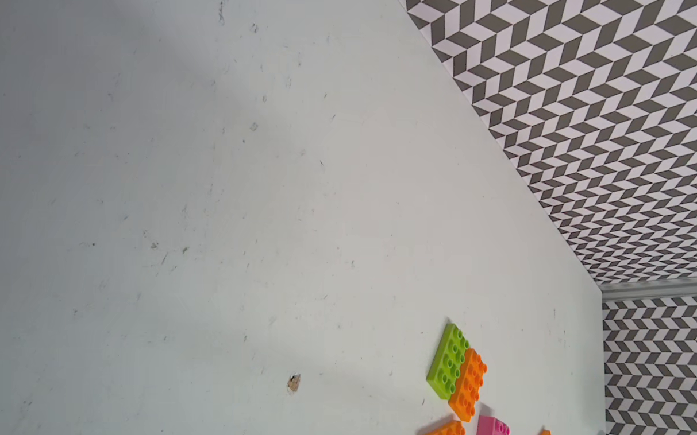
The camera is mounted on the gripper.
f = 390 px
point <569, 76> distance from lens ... 0.460 m
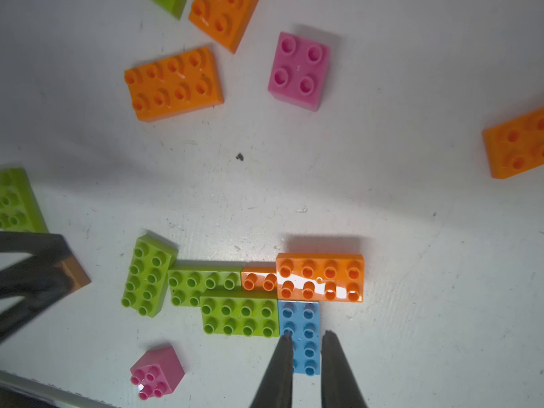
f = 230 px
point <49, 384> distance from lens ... 0.253 m
